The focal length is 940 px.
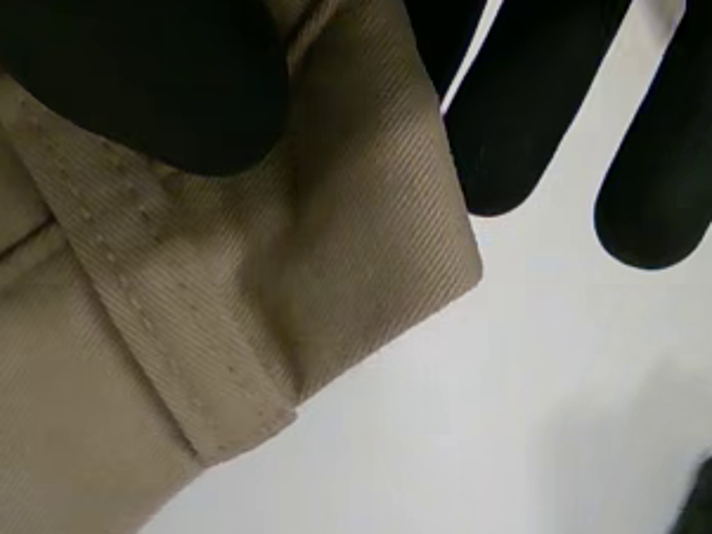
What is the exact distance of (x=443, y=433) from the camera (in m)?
0.29

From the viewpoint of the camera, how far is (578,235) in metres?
0.41

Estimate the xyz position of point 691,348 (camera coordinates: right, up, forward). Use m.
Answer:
(0.173, -0.042, 0.479)

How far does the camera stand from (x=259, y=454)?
235 millimetres

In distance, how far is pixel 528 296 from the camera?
36.1 cm

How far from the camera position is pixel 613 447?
378 mm

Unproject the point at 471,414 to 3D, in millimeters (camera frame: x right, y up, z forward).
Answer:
(38, -49, 309)

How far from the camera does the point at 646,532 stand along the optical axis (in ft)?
1.23

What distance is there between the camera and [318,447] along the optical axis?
0.25m

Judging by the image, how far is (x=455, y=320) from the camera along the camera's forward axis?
0.32 m

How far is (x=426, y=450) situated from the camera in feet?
0.94
